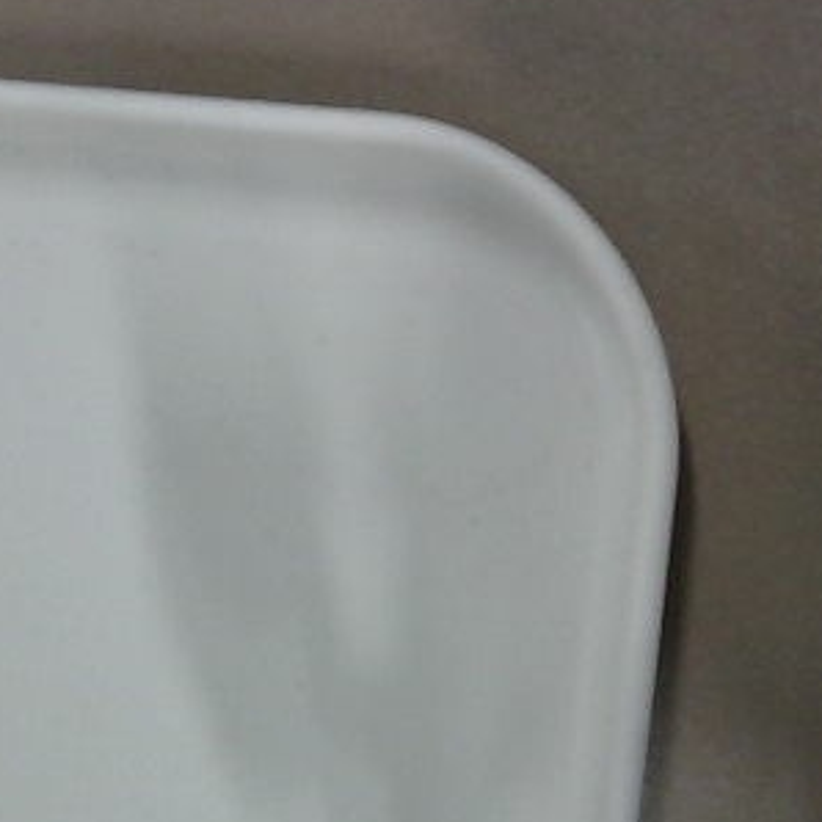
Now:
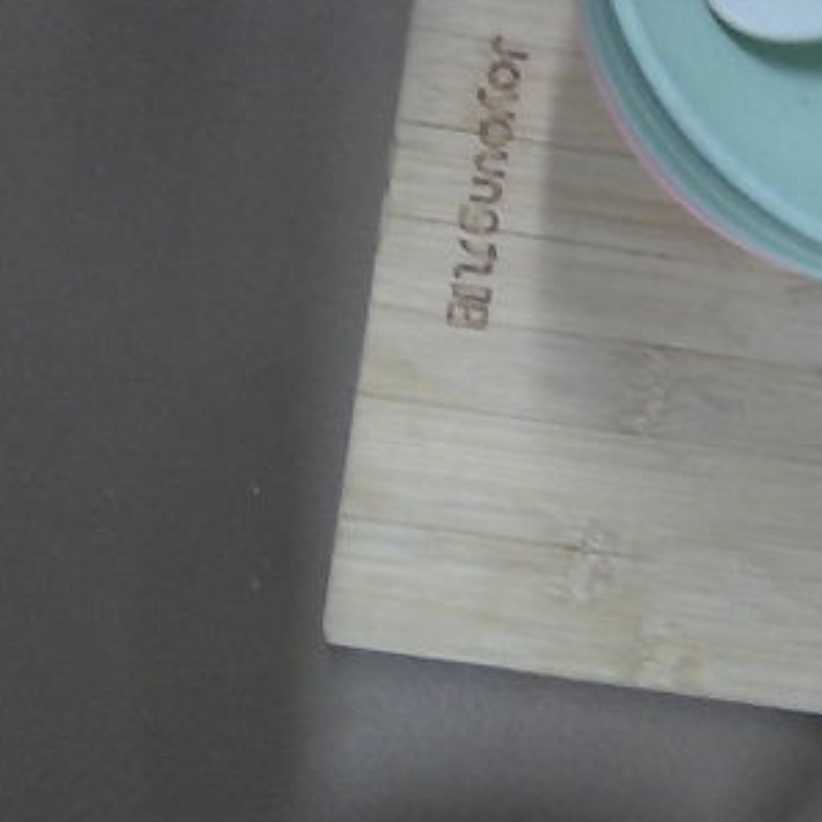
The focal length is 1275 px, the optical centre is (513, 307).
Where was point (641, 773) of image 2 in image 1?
out of view
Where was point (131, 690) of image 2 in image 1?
out of view
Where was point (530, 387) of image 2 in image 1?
out of view
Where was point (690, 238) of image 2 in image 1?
out of view
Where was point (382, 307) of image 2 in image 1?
out of view
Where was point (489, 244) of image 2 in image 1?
out of view
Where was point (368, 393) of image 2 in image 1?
out of view
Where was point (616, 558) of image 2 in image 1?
out of view
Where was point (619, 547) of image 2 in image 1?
out of view
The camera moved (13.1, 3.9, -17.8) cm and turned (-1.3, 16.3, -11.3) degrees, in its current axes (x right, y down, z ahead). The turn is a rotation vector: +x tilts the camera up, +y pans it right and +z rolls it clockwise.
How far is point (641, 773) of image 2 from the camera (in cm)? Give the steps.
In image 1: out of view, so can't triangulate
Estimated depth ≈ 33.3 cm
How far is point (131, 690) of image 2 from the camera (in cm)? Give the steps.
In image 1: out of view, so can't triangulate
Estimated depth ≈ 33.3 cm
